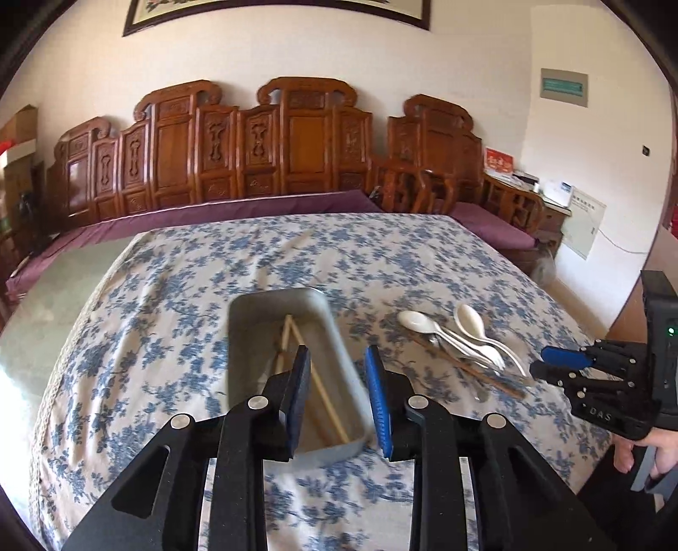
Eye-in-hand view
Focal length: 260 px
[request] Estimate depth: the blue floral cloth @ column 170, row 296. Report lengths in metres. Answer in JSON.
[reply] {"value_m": 0.378}
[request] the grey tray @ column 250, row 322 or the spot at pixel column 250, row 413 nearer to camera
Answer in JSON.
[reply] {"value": "spot at pixel column 250, row 413"}
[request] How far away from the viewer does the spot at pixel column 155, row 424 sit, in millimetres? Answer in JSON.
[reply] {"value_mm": 203}
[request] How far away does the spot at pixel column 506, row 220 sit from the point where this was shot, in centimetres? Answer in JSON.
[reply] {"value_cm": 127.7}
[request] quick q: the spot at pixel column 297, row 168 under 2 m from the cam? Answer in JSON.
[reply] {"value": true}
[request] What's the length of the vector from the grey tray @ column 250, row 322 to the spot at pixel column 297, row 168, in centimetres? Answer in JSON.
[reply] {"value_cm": 109.5}
